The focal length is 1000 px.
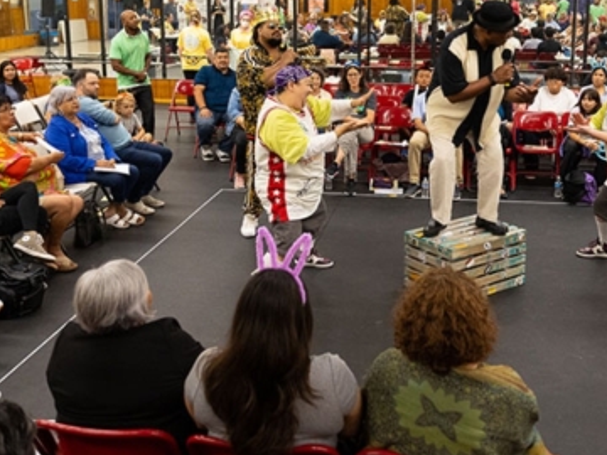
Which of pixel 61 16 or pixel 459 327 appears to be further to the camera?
pixel 61 16

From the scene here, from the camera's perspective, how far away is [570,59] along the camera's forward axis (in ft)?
43.5

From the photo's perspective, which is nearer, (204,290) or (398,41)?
(204,290)

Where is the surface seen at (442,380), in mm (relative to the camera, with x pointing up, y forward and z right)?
(-404, 2644, 368)

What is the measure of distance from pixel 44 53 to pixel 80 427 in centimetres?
1465

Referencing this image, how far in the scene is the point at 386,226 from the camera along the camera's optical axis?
746cm

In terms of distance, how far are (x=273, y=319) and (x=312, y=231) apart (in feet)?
10.9

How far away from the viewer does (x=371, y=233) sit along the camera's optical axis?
727 centimetres

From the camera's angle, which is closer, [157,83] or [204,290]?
[204,290]

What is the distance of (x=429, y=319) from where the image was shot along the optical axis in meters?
2.65

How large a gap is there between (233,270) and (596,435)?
2.95 m

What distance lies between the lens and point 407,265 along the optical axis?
5.91m

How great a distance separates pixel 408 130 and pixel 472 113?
3731 mm

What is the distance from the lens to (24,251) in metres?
6.10

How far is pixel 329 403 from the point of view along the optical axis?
107 inches

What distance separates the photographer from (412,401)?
8.78ft

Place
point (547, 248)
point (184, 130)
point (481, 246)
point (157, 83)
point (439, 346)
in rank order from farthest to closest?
point (157, 83)
point (184, 130)
point (547, 248)
point (481, 246)
point (439, 346)

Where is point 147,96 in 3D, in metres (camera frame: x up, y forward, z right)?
(1.39, 10.79, -1.66)

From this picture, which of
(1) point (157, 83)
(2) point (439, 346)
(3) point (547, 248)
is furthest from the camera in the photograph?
(1) point (157, 83)

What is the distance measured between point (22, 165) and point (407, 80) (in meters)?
7.89

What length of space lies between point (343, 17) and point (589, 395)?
1516cm

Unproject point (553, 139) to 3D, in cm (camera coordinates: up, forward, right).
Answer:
(80, 898, 226)

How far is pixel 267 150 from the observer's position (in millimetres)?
5649
